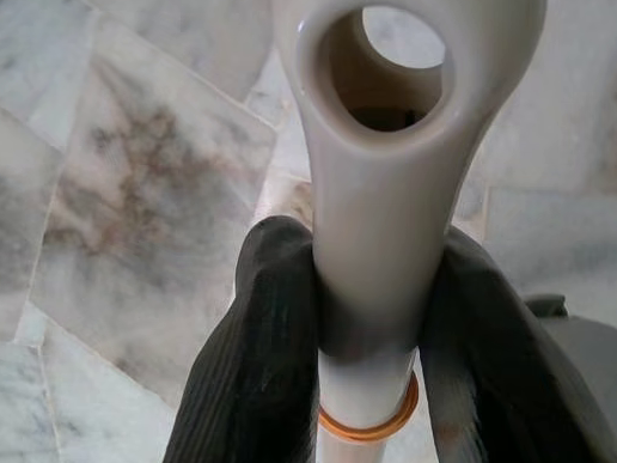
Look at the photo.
Between the spot at pixel x=164, y=263 and the cream broom handle at x=407, y=115, what's closest to the camera? Answer: the cream broom handle at x=407, y=115
The spot at pixel x=466, y=308 closer than 100 millimetres to the lens? Answer: yep
What's the camera depth reading for the spot at pixel x=610, y=71? Answer: 590 millimetres
Please report the distance between the lens and the spot at pixel x=42, y=424. Answer: 793 millimetres
